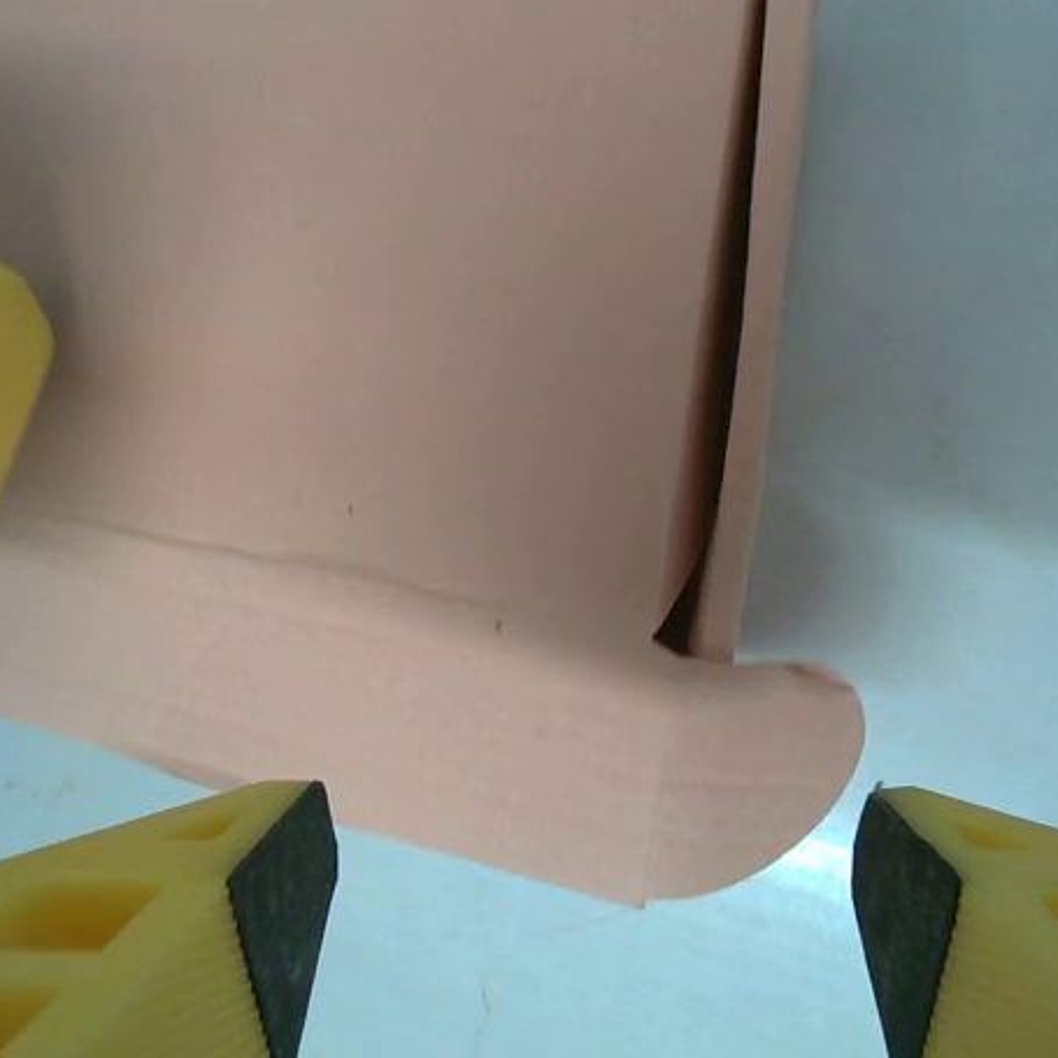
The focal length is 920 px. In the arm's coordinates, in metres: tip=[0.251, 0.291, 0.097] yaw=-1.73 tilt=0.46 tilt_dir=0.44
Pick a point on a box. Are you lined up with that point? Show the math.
Box: at (396, 233)
Spot straight below the gripper: (668, 706)
Error right in the picture: about -0.042 m
Error up in the picture: about 0.069 m
Picture right, in the arm's axes = (cos(yaw), sin(yaw)) = (cos(-1.73), sin(-1.73)) = (-0.159, -0.987)
Picture up, in the arm's axes = (-sin(yaw), cos(yaw)) = (0.987, -0.159)
Move = error right * picture right + error up * picture up = -0.042 * (-0.159, -0.987) + 0.069 * (0.987, -0.159) = (0.075, 0.030) m
Goal = tip + move = (0.251, 0.291) + (0.075, 0.030) = (0.326, 0.321) m
Length of the move = sqrt(0.075^2 + 0.030^2) = 0.081 m
Lined up (within 0.02 m)? 0.081 >= 0.02, so no
